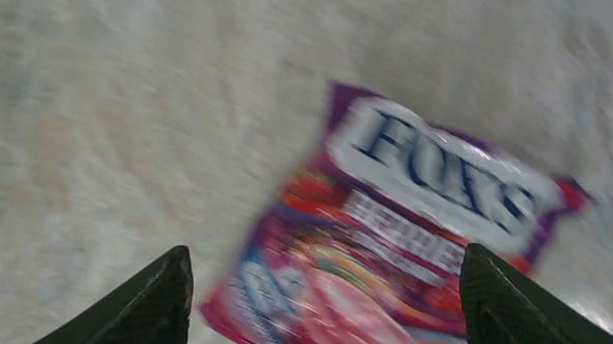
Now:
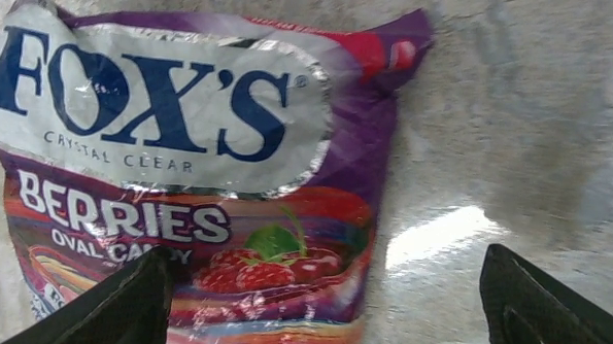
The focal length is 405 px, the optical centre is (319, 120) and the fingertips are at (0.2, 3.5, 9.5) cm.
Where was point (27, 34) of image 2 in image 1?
[402, 123]
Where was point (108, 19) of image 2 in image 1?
[447, 131]
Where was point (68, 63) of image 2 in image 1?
[433, 151]
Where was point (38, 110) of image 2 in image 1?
[394, 166]
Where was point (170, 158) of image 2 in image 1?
[471, 217]
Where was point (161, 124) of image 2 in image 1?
[469, 197]
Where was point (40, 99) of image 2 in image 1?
[398, 160]
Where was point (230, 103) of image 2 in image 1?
[503, 198]
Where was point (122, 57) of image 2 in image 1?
[457, 157]
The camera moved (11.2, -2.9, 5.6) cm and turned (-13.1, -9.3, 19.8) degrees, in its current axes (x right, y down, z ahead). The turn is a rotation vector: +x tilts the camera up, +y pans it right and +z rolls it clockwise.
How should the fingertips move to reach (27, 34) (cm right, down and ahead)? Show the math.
Same point in image 1: (402, 123)
Lens distortion: small
Corrected for the turn = (402, 123) rotated by (13.1, 9.3, -19.8) degrees = (456, -15)
Parallax in x = 456 - 27 = 429 px
Pixels from centre = 456 - 319 = 137 px
Depth = (focal length * move right - pixels from centre * move ahead) / parallax = (405 * 11.2 - 137 * 5.6) / 429 = (4536 - 767.2) / 429 = 3768.8 / 429 = 8.8 cm
Right of the camera = (x - centre x) * depth / focal length = (27 - 319) * 8.8 / 405 = -6.3 cm
Down from the camera = (y - centre y) * depth / focal length = (34 - 120) * 8.8 / 405 = -1.9 cm
Offset = (right, down, depth) - fingertips = (-6.3, -1.9, 8.8) - (0.2, 3.5, 9.5) = (-6.5, -5.4, -0.7) cm
If I closed now, would that point be between the fingertips? no
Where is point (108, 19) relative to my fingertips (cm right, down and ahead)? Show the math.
Same point in image 1: (447, 131)
Lens distortion: small
Corrected for the turn = (447, 131) rotated by (13.1, 9.3, -19.8) degrees = (508, -25)
Parallax in x = 508 - 108 = 400 px
Pixels from centre = 508 - 319 = 189 px
Depth = (focal length * move right - pixels from centre * move ahead) / parallax = (405 * 11.2 - 189 * 5.6) / 400 = (4536 - 1058.4) / 400 = 3477.6 / 400 = 8.7 cm
Right of the camera = (x - centre x) * depth / focal length = (108 - 319) * 8.7 / 405 = -4.5 cm
Down from the camera = (y - centre y) * depth / focal length = (19 - 120) * 8.7 / 405 = -2.2 cm
Offset = (right, down, depth) - fingertips = (-4.5, -2.2, 8.7) - (0.2, 3.5, 9.5) = (-4.7, -5.7, -0.8) cm
If I closed now, would that point be between the fingertips? no
